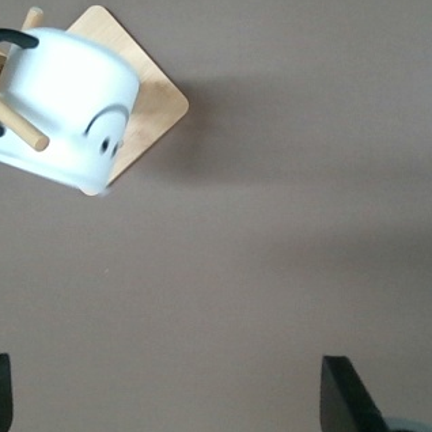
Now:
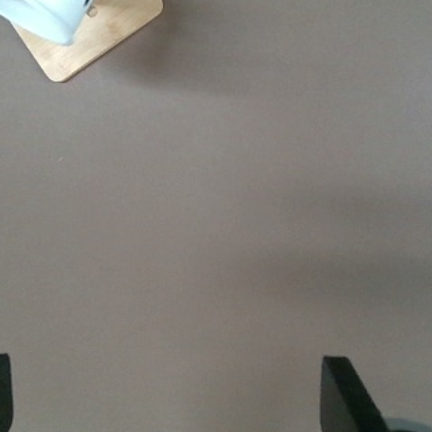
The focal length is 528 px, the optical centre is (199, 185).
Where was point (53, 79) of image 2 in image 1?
[89, 193]
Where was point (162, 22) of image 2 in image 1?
[190, 120]
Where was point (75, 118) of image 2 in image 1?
[115, 228]
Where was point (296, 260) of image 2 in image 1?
[365, 346]
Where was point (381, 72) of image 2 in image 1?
[427, 139]
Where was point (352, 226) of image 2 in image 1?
[420, 304]
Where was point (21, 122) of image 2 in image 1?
[62, 239]
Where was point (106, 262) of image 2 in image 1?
[165, 371]
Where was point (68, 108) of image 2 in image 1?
[107, 218]
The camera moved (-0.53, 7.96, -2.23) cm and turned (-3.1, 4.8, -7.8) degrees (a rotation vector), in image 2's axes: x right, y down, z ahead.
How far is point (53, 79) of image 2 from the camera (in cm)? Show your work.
Same point in image 1: (89, 193)
Lens distortion: small
With the camera's turn undone = (89, 193) rotated by (3.1, -4.8, 7.8) degrees = (44, 146)
Shift in y = 146 - 79 = 67 px
Pixels from centre = 146 - 185 = -39 px
Depth = (focal length * move down - pixels from centre * move ahead) / shift = (528 * 7.96 - (-39) * (-2.23)) / 67 = (4202.88 - 86.97) / 67 = 4115.91 / 67 = 61.4 cm
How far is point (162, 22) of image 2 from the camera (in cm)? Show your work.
Same point in image 1: (190, 120)
Lens distortion: small
With the camera's turn undone = (190, 120) rotated by (3.1, -4.8, 7.8) degrees = (156, 87)
Shift in y = 87 - 22 = 65 px
Pixels from centre = 87 - 185 = -98 px
Depth = (focal length * move down - pixels from centre * move ahead) / shift = (528 * 7.96 - (-98) * (-2.23)) / 65 = (4202.88 - 218.54) / 65 = 3984.34 / 65 = 61.3 cm
